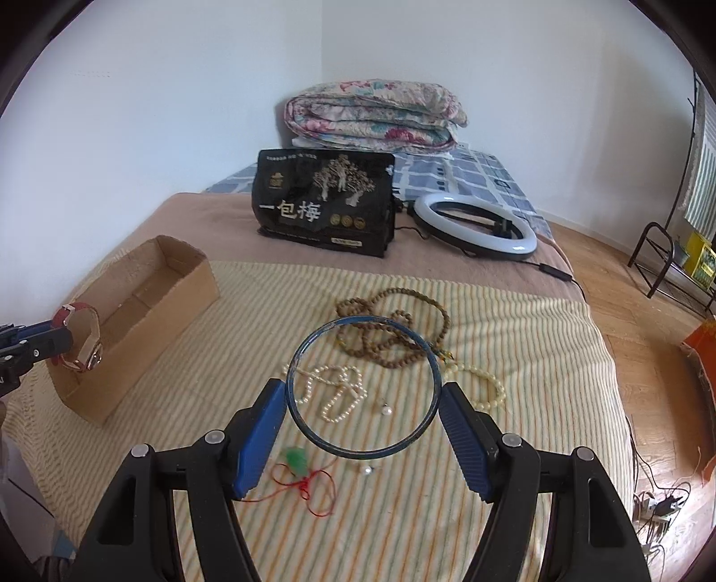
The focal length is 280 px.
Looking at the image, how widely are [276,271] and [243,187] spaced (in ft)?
1.55

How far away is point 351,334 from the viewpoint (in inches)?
11.61

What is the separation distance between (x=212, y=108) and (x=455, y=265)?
2.828 feet

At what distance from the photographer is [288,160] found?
37.7cm

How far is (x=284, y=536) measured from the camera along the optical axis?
0.15m

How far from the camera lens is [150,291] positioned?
329 millimetres

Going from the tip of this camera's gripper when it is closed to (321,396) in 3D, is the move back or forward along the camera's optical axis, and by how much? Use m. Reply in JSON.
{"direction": "forward", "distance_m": 0.114}

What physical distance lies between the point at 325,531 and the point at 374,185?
39.7cm

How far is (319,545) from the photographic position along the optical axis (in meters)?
0.15

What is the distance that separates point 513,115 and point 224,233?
60.64 inches

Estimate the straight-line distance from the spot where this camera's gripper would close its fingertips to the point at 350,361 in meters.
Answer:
0.14

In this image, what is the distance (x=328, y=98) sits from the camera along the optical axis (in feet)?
2.80

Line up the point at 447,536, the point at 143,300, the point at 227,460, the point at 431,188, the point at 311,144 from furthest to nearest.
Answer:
1. the point at 311,144
2. the point at 431,188
3. the point at 143,300
4. the point at 447,536
5. the point at 227,460

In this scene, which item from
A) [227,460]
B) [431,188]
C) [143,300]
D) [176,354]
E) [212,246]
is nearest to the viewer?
[227,460]

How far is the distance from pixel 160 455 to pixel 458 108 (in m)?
1.21

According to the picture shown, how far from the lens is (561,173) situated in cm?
116.2

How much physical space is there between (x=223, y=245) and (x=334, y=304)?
0.844ft

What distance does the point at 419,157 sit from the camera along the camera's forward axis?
0.94m

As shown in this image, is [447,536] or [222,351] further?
[222,351]

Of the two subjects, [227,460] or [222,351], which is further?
[222,351]

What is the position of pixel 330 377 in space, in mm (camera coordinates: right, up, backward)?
(-28, -64, -257)

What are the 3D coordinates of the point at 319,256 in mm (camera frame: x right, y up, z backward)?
(-62, 81, -405)

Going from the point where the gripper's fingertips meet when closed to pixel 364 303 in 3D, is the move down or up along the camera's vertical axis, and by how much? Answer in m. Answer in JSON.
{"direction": "up", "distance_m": 0.045}

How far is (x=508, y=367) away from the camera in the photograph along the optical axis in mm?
263

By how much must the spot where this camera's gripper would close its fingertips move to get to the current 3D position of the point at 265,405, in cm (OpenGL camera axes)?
(-3.6, 0.1, 3.6)

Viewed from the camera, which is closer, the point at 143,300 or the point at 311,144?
the point at 143,300

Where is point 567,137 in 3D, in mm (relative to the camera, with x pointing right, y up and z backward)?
(1182, 993, -994)
